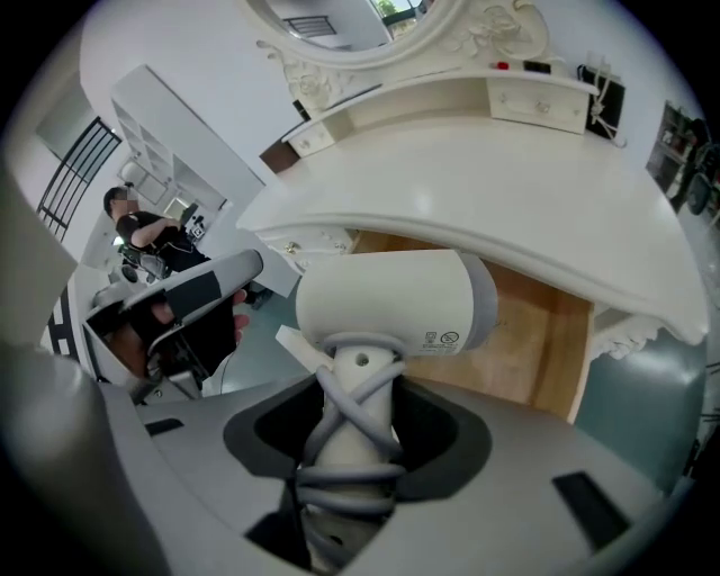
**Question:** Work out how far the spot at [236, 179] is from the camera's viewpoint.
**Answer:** 80.9cm

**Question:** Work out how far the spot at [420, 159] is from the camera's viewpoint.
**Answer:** 18.7cm

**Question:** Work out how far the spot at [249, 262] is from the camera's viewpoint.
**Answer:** 11.8cm

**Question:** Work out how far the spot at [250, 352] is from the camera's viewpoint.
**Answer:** 131.5cm

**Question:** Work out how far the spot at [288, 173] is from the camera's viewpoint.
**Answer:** 44.8cm

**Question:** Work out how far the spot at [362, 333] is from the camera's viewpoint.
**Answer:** 8.6cm

